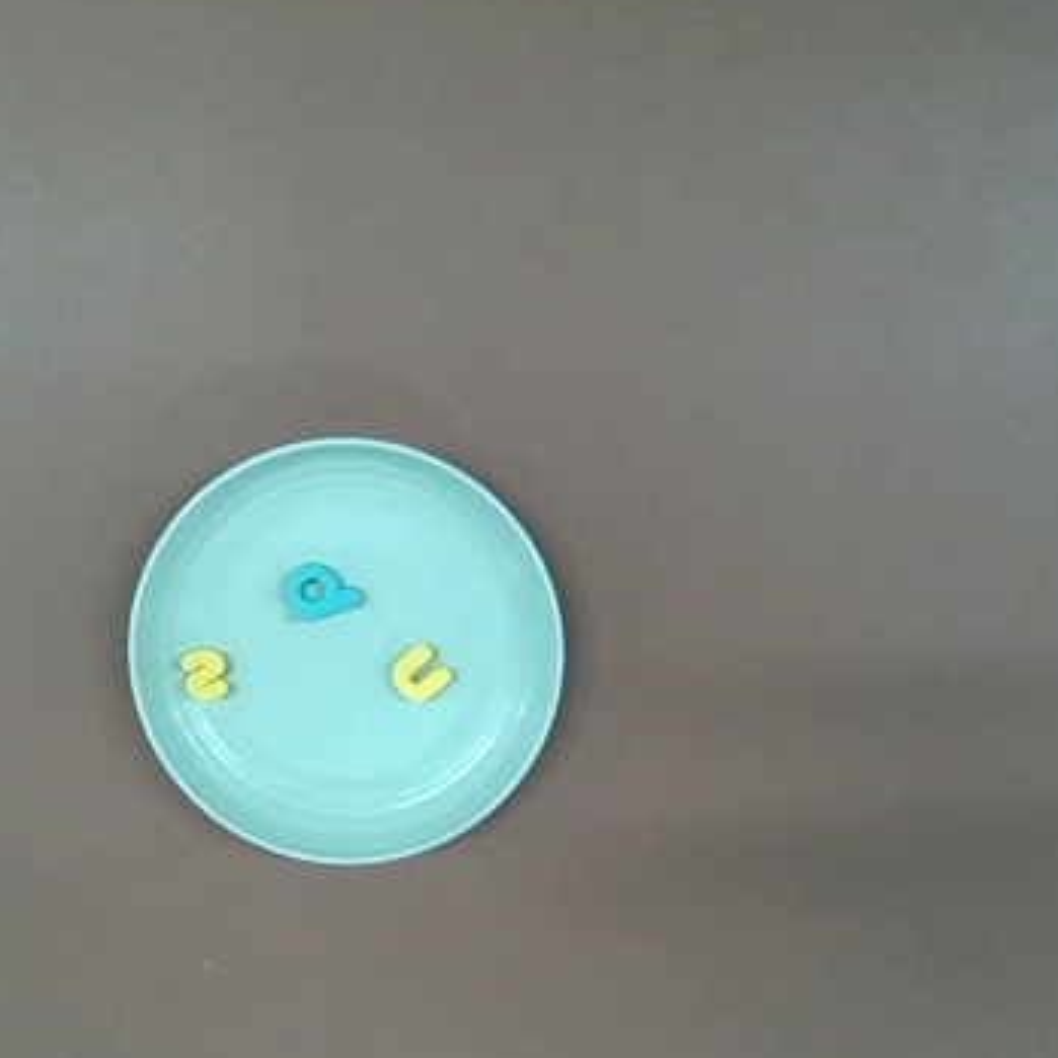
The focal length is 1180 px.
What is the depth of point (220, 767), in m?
0.566
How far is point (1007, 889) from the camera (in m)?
0.589
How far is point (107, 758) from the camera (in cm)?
57.8
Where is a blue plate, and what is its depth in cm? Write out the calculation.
Position in the image: (345, 746)
Edge pixels: (129, 650), (560, 650)
Size in the image = 560 − 129 = 431 px
Physical size ≈ 19.9 cm
Depth = focal length × physical size ÷ size in the image = 1180 × 19.9 ÷ 431 = 54.5 cm
